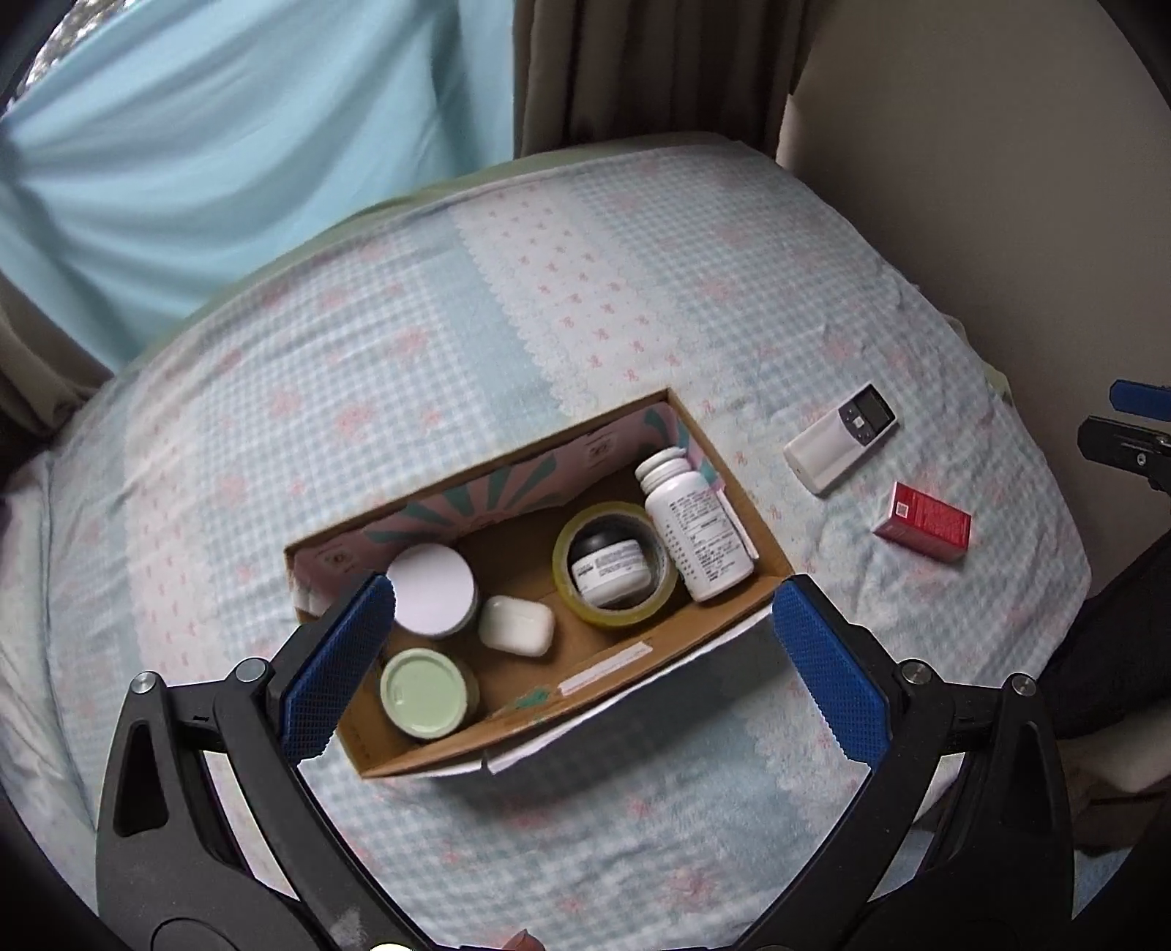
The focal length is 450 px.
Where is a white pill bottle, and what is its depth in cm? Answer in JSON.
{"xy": [695, 535], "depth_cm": 30.6}
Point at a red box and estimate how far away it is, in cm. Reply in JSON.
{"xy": [923, 521], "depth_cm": 34.4}
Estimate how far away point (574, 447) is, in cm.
34.5
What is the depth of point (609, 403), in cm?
45.9
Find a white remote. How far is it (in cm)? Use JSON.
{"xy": [842, 437], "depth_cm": 41.8}
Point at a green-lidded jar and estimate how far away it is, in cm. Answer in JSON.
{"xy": [423, 693], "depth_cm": 29.3}
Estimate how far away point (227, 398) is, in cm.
50.5
